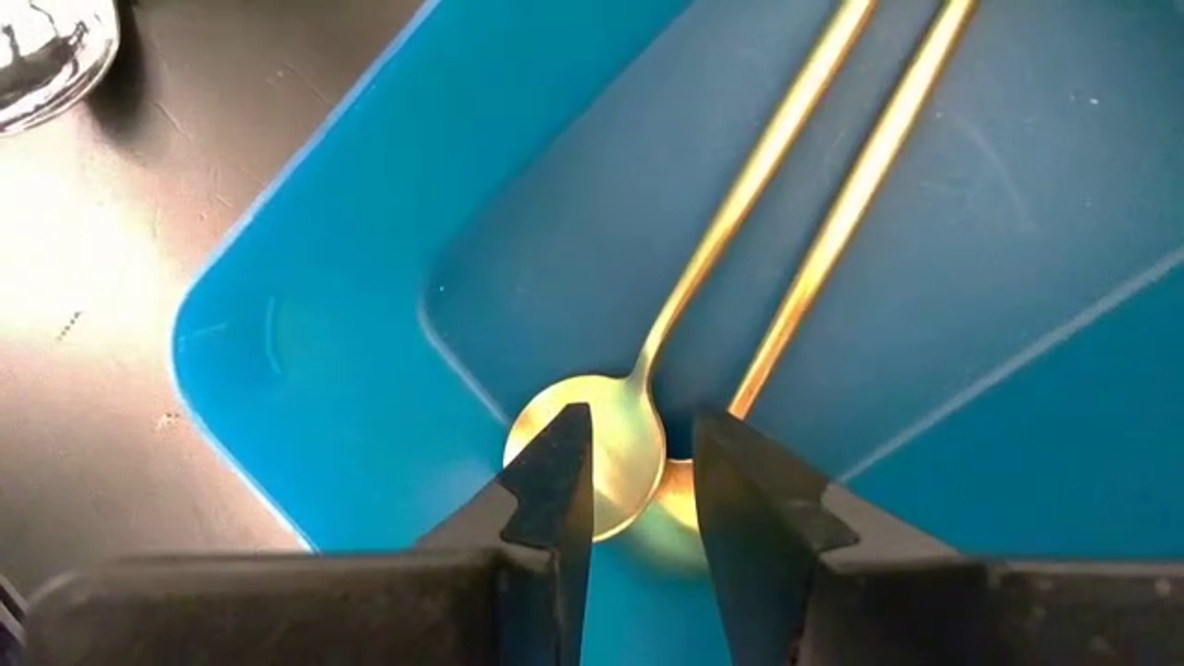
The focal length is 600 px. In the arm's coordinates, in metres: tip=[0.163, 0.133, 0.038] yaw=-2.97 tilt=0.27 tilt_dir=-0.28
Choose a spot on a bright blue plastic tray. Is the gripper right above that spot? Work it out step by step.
Bright blue plastic tray: pixel (520, 163)
Spot straight below the gripper: (673, 368)
Error right in the image ~ -0.037 m
Error up in the image ~ 0.048 m
Image right, in the arm's axes = (cos(yaw), sin(yaw)) = (cos(-2.97), sin(-2.97)) = (-0.985, -0.171)
Image up, in the arm's axes = (-sin(yaw), cos(yaw)) = (0.171, -0.985)
Move = error right * image right + error up * image up = -0.037 * (-0.985, -0.171) + 0.048 * (0.171, -0.985) = (0.045, -0.041) m
Target = tip + move = (0.163, 0.133) + (0.045, -0.041) = (0.208, 0.092) m
Distance to move = sqrt(0.045**2 + (-0.041)**2) = 0.061 m
Lined up (within 0.02 m)? 0.061 >= 0.02, so no
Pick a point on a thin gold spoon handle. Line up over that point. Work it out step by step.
Thin gold spoon handle: pixel (770, 141)
Spot straight below the gripper: (673, 368)
Error right in the image ~ 0.019 m
Error up in the image ~ 0.052 m
Image right, in the arm's axes = (cos(yaw), sin(yaw)) = (cos(-2.97), sin(-2.97)) = (-0.985, -0.171)
Image up, in the arm's axes = (-sin(yaw), cos(yaw)) = (0.171, -0.985)
Move = error right * image right + error up * image up = 0.019 * (-0.985, -0.171) + 0.052 * (0.171, -0.985) = (-0.010, -0.054) m
Target = tip + move = (0.163, 0.133) + (-0.010, -0.054) = (0.153, 0.079) m
Distance to move = sqrt((-0.010)**2 + (-0.054)**2) = 0.055 m
Already lined up (within 0.02 m)? 0.055 >= 0.02, so no
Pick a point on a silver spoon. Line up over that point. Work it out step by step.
Silver spoon: pixel (60, 34)
Spot straight below the gripper: (673, 368)
Error right in the image ~ -0.155 m
Error up in the image ~ 0.081 m
Image right, in the arm's axes = (cos(yaw), sin(yaw)) = (cos(-2.97), sin(-2.97)) = (-0.985, -0.171)
Image up, in the arm's axes = (-sin(yaw), cos(yaw)) = (0.171, -0.985)
Move = error right * image right + error up * image up = -0.155 * (-0.985, -0.171) + 0.081 * (0.171, -0.985) = (0.167, -0.053) m
Target = tip + move = (0.163, 0.133) + (0.167, -0.053) = (0.330, 0.080) m
Distance to move = sqrt(0.167**2 + (-0.053)**2) = 0.175 m
Already lined up (within 0.02 m)? 0.175 >= 0.02, so no
